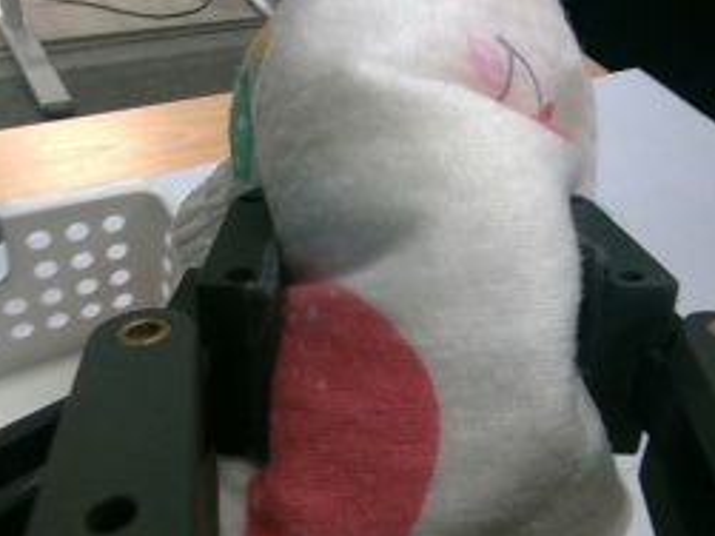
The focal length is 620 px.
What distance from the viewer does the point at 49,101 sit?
1448mm

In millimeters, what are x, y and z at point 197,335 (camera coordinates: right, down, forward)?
(-21, 9, 81)

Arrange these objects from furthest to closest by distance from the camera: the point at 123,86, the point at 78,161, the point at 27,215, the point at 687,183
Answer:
1. the point at 123,86
2. the point at 687,183
3. the point at 78,161
4. the point at 27,215

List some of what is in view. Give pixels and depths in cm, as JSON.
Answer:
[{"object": "sock", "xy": [423, 306], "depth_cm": 7.9}]

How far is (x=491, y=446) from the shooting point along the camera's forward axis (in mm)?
76

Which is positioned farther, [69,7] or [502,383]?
[69,7]

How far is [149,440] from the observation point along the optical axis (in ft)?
0.196

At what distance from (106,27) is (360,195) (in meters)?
2.000

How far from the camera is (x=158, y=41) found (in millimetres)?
1867

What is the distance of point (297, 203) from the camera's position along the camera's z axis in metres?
0.089

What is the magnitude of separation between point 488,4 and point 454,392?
0.192ft

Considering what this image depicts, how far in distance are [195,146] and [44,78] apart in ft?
4.210

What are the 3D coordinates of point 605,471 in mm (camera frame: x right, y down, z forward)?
(34, 28, 84)

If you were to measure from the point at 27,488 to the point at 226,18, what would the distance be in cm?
215.0

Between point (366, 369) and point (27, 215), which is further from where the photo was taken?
point (27, 215)

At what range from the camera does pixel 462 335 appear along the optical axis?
7.8 centimetres

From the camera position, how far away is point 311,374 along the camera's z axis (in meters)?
0.082

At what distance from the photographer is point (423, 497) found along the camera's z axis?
0.247ft
